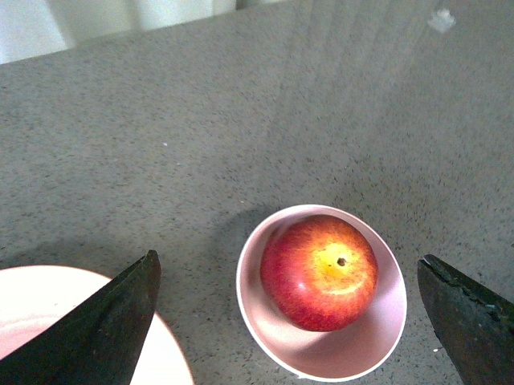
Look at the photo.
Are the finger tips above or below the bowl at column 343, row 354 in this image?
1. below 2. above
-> 2
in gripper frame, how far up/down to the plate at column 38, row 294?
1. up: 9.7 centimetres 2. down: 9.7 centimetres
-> 2
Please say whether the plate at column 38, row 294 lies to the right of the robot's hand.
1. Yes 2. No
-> 2
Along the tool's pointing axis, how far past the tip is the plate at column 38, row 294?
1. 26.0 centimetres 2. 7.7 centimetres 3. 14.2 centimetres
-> 2
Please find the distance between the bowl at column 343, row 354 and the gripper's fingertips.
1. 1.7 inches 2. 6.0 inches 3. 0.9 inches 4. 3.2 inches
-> 2
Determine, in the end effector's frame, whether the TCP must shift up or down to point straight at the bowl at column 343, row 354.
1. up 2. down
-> 2
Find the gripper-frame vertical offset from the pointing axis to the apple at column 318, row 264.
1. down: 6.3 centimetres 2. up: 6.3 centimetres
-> 1
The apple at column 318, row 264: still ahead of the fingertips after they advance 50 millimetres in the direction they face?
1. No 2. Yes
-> 2
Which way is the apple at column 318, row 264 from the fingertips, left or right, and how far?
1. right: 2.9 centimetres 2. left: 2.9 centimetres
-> 1
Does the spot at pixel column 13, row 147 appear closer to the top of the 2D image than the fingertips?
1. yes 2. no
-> 1
